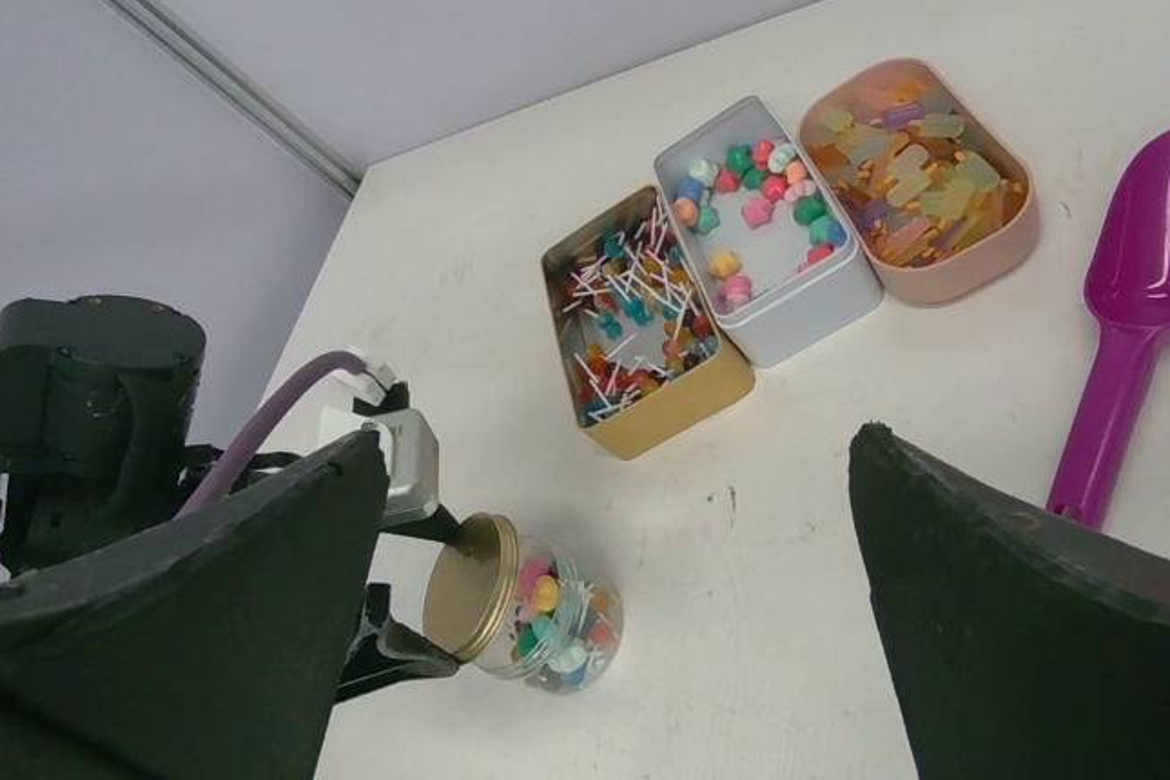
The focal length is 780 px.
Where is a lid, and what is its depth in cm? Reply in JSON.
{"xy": [474, 575], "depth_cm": 42.6}
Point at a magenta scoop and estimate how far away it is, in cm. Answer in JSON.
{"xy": [1161, 263], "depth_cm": 37.6}
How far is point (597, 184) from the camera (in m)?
0.732
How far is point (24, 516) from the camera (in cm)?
30.0
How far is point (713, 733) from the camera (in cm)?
41.7
